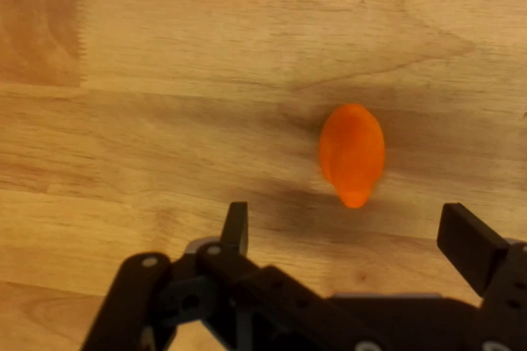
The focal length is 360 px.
measured depth of the orange rubber duck (cm) ... 18
grip width for the orange rubber duck (cm) ... 3
max dimension of the orange rubber duck (cm) ... 6
